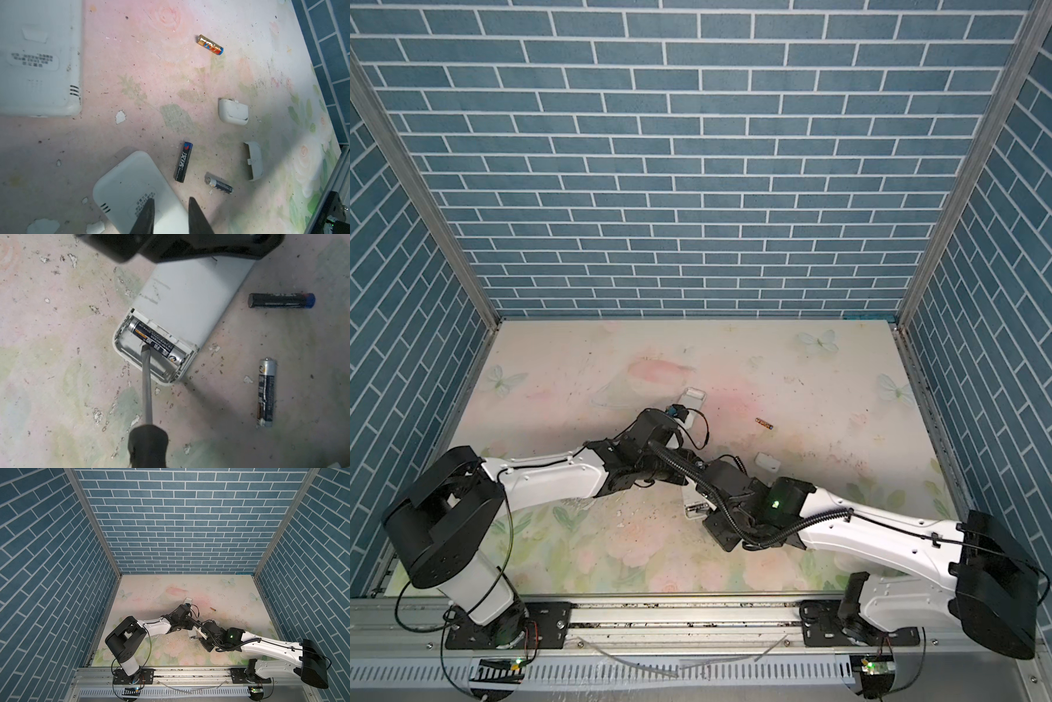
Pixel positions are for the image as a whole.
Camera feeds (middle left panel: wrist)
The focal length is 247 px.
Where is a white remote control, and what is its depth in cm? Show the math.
Position in the image: (187, 298)
Edge pixels: (145, 283), (214, 327)
Size in pixels = sqrt((214 - 145)^2 + (327 - 283)^2) = 82 px
True size: about 5.4 cm
Depth = focal length * true size / size in pixels = 247 * 5.4 / 82 = 16.3 cm
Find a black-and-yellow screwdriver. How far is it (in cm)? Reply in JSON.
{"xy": [147, 450], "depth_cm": 9.7}
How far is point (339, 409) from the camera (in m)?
0.17
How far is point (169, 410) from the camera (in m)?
0.18
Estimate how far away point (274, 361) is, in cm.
17.7
